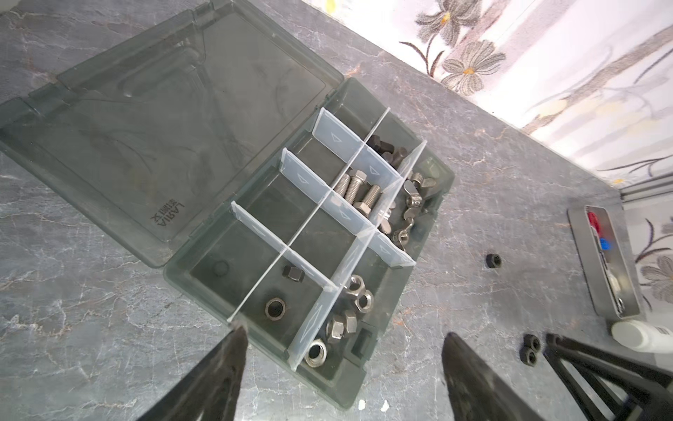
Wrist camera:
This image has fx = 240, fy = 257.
Operator: The black hex nut @ (293, 272): still ahead of the fingertips after they advance 6 centimeters in the direction they face? (Y/N)
Robot: Y
Operator: To get my fingers lined up with the box lid @ (155, 126), which way and how far do I move sideways? Measure in centimeters. No need to be exact. Positive means right.
Robot: -20
Operator: Point the gripper at the box lid @ (155, 126): going by the camera picture, up or down?
Robot: up
Operator: How far away along the pointing direction is the box lid @ (155, 126) from the gripper fingertips? Measure in centimeters. No need to be exact.
Robot: 21
Operator: From the wrist camera, does the black hex nut @ (293, 272) show up left or right of the gripper?
Robot: left
